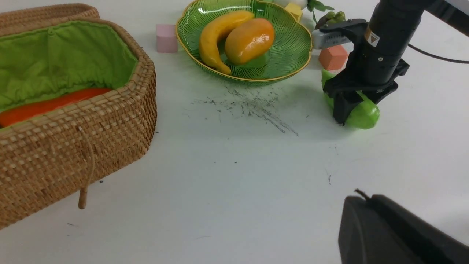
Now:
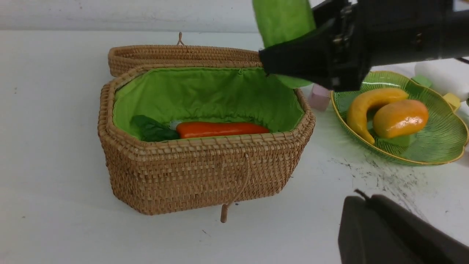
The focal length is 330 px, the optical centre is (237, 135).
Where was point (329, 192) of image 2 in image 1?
[199, 134]
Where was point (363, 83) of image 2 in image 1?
[208, 12]
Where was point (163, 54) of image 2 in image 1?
out of view
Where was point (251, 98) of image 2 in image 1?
[80, 59]
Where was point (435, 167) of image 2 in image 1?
[291, 78]
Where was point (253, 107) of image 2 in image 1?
[87, 69]
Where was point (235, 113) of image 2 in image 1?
[69, 81]
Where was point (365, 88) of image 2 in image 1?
[212, 18]
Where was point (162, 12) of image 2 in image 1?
out of view
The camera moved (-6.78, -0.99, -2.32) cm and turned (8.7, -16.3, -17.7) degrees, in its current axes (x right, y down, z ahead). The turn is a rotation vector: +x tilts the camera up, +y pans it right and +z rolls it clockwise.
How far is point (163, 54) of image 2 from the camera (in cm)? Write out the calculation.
In image 1: out of view, so can't triangulate
Depth by eye: about 61.9 cm
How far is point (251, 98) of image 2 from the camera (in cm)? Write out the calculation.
In image 1: (80, 59)
Lens distortion: small
With the camera's turn undone = (80, 59) rotated by (-8.7, 16.3, 17.7) degrees = (205, 88)
Parallax in x = 205 - 251 = -46 px
Pixels from centre = 205 - 237 = -32 px
Depth = (focal length * move right - pixels from centre * move ahead) / parallax = (330 * (-6.78) - (-32) * (-2.32)) / (-46) = (-2237.4 - 74.24) / (-46) = -2311.64 / (-46) = 50.3 cm
